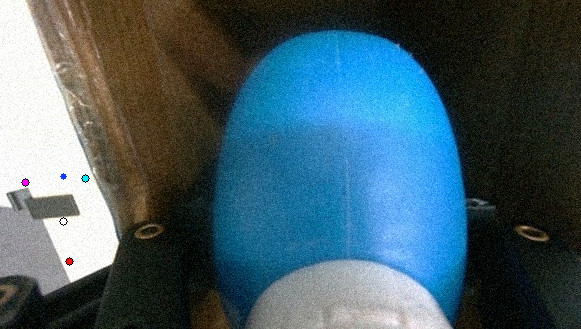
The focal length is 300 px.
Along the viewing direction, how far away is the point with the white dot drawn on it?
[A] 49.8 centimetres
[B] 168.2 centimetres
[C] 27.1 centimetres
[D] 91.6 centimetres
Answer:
C
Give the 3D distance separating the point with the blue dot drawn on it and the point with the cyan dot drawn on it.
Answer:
1.9 centimetres
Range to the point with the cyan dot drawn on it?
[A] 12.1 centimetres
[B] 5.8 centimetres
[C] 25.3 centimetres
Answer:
C
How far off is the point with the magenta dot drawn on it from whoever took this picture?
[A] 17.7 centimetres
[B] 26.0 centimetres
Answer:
B
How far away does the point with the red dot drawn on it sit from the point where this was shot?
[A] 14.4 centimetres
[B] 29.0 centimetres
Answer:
B
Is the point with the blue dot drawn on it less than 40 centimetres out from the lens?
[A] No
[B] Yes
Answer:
B
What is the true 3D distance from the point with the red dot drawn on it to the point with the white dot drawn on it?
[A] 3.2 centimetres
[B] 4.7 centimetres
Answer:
B
